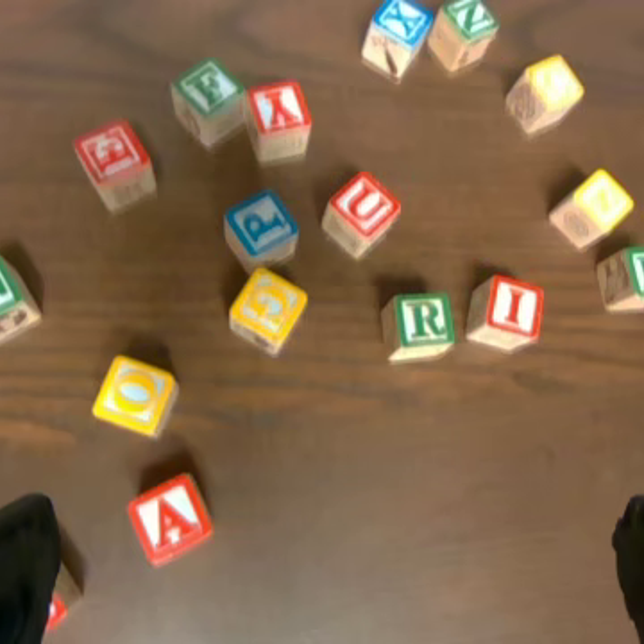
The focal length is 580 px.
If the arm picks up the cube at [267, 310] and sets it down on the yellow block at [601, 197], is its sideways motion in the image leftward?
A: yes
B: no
B: no
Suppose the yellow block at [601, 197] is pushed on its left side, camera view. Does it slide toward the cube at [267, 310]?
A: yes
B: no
B: no
